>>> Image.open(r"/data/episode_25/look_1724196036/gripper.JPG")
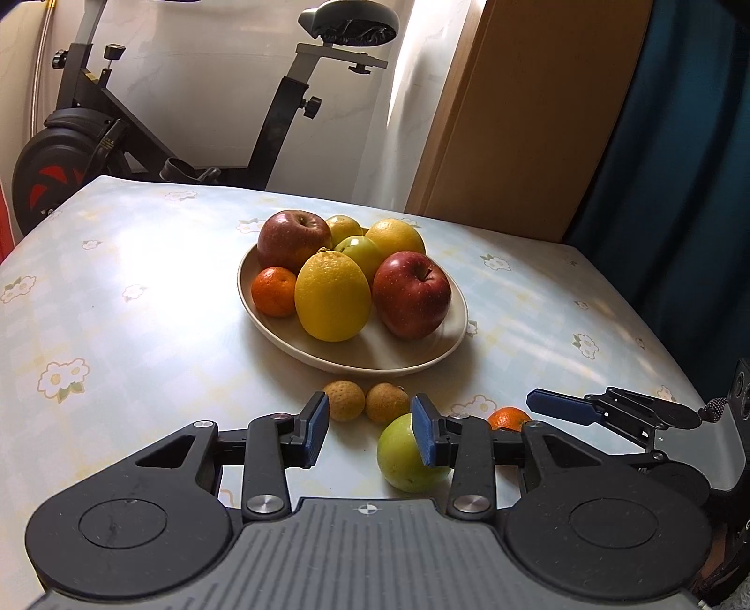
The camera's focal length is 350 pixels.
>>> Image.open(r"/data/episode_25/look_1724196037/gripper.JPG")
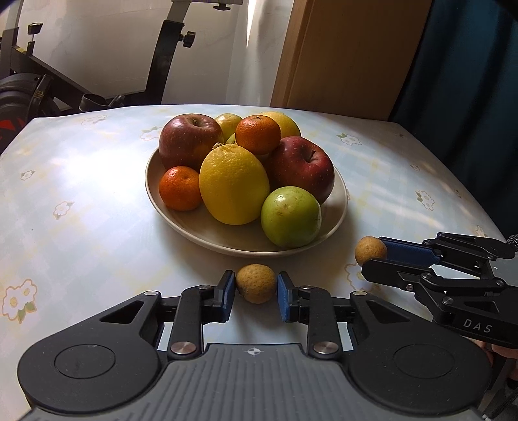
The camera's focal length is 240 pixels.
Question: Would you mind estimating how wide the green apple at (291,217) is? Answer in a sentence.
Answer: For the green apple at (291,217), the width is 0.044 m.

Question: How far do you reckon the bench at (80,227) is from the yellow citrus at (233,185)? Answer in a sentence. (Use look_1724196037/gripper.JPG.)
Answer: The bench at (80,227) and the yellow citrus at (233,185) are 0.146 m apart.

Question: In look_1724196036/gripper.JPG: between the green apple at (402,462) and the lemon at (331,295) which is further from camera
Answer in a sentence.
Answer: Depth comparison of the green apple at (402,462) and the lemon at (331,295): the farther is the lemon.

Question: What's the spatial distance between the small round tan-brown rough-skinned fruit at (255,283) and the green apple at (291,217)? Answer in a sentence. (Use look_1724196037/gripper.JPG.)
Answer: In the real scene, the small round tan-brown rough-skinned fruit at (255,283) and the green apple at (291,217) are separated by 0.049 m, point to point.

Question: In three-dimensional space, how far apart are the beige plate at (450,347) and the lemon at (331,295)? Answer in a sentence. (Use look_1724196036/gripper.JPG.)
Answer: The estimated distance from the lemon at (331,295) to the beige plate at (450,347) is 0.097 m.

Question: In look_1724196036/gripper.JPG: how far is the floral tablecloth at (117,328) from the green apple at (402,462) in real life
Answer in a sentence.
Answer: The real-world distance between the green apple at (402,462) and the floral tablecloth at (117,328) is approximately 0.227 m.

